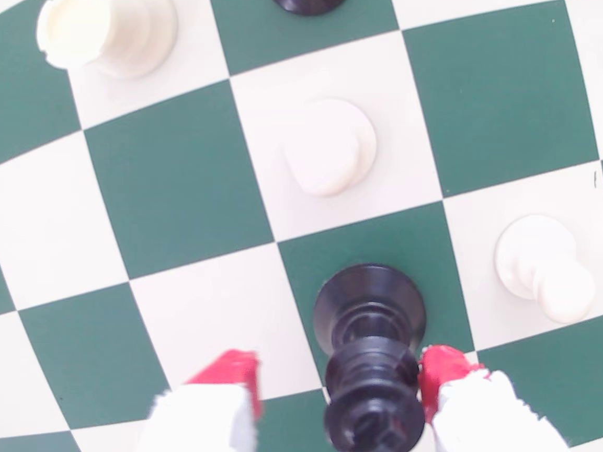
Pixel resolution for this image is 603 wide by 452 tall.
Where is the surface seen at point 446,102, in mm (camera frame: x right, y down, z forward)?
(30, -26, 130)

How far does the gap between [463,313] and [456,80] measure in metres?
0.052

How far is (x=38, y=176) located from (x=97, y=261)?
0.026 meters

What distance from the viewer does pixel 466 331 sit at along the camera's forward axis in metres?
0.142

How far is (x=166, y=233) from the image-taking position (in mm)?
143

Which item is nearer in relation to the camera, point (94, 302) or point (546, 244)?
point (546, 244)

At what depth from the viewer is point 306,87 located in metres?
0.132

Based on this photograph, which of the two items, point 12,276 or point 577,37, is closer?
point 577,37

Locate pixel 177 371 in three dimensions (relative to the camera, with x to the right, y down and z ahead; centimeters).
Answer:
(-3.1, 3.5, 15.2)

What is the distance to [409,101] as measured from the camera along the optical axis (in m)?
0.131

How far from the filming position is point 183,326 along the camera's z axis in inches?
5.85

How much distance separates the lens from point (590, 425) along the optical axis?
146 millimetres

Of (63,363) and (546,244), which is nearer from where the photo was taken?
(546,244)

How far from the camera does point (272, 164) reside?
137mm

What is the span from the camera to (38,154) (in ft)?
0.466

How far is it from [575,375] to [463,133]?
66mm

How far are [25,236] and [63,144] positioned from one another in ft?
0.087

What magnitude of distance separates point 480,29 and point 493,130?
22 mm

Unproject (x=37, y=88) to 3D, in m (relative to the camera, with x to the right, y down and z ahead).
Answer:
(-0.064, -0.033, 0.138)

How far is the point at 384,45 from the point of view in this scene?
0.129m
